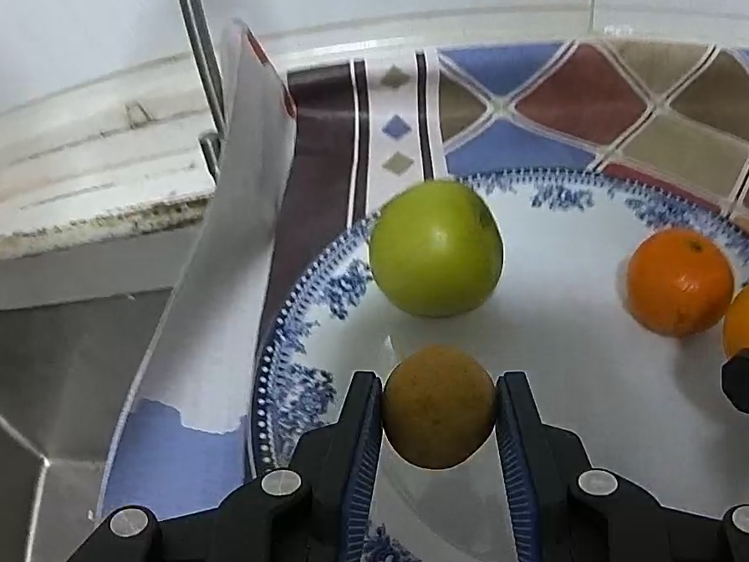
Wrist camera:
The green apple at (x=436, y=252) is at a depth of 169 millimetres.
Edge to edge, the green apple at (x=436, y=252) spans 46 millimetres.
